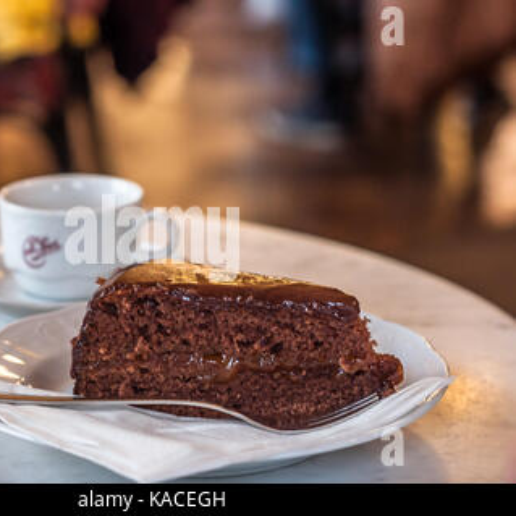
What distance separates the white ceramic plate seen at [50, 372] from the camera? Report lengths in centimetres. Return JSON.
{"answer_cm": 60.5}

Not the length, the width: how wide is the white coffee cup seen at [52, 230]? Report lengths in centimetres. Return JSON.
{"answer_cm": 7.2}

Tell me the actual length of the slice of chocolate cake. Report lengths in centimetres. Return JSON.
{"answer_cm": 12.7}

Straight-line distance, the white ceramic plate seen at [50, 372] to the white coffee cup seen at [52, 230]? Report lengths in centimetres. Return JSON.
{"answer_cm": 9.7}

